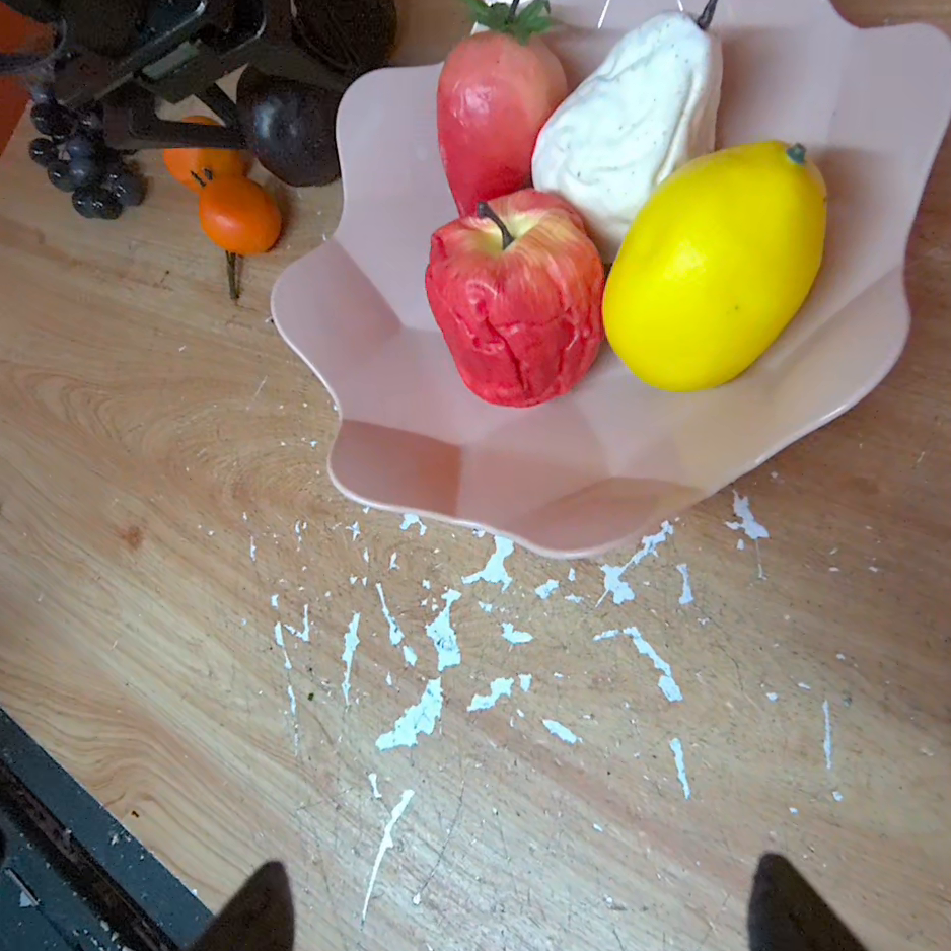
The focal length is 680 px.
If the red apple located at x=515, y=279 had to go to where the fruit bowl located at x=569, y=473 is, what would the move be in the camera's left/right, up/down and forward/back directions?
0.021 metres to the right, then 0.063 metres down, then 0.025 metres forward

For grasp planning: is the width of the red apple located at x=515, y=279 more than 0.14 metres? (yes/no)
No

